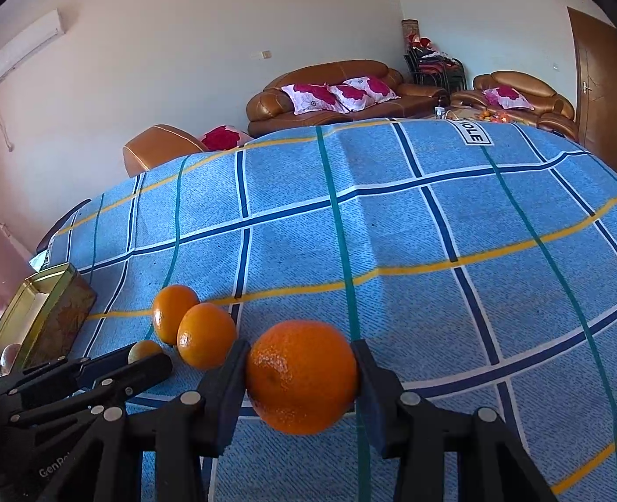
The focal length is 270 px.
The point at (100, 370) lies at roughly 0.123 metres from the camera.
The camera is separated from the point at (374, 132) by 0.236 metres.
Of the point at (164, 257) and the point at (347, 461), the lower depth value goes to the point at (347, 461).
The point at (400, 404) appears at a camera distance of 0.068 metres.
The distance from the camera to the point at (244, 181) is 0.239 metres.
